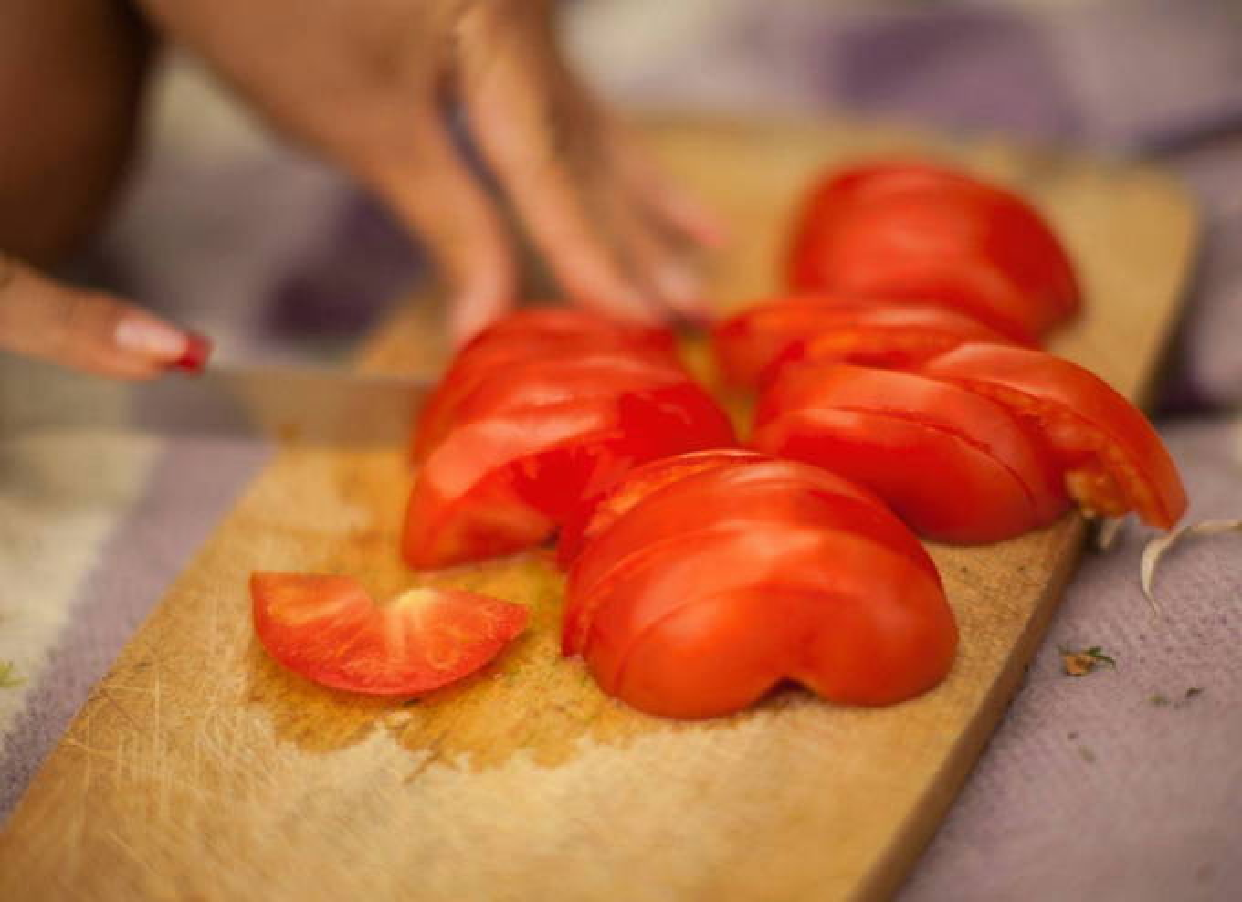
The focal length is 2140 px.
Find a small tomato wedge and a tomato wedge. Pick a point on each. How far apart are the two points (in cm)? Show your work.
Small tomato wedge: at (915, 448), depth ≈ 43.1 cm
Tomato wedge: at (753, 590), depth ≈ 39.6 cm
Offset in the image plane ≈ 4.4 cm
Depth offset = 43.1 - 39.6 = 3.5 cm
Straight-line distance = √(offset in the image plane² + depth offset²) = √(4.4² + 3.5²) = 5.6 cm
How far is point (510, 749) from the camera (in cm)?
41.3
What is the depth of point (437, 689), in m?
0.424
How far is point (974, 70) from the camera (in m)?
0.646
